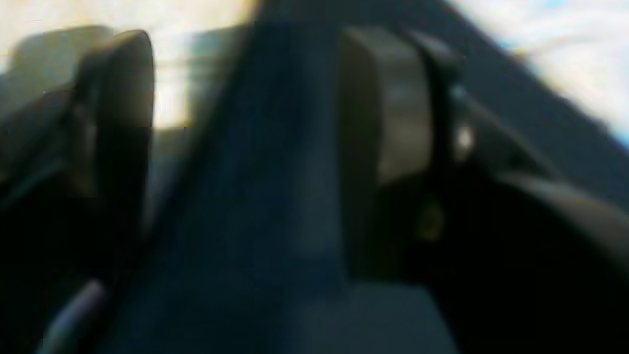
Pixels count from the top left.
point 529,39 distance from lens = 0.18 metres
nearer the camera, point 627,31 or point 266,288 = point 266,288
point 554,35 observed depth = 0.18 metres
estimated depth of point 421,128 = 0.08 metres
